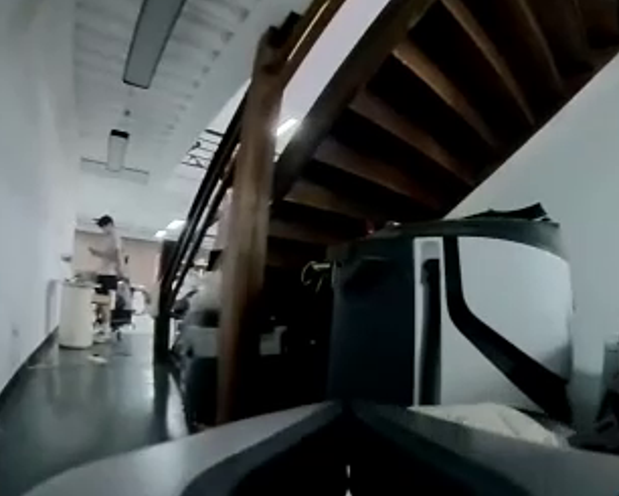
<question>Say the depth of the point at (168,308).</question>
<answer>9.3 feet</answer>
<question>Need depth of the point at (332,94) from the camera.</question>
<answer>3.9 feet</answer>
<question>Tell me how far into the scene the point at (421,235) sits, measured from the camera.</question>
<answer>2.4 feet</answer>
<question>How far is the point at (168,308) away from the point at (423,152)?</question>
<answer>8.6 feet</answer>
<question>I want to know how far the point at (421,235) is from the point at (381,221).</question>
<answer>4.0 feet</answer>
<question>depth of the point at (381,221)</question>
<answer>6.3 feet</answer>
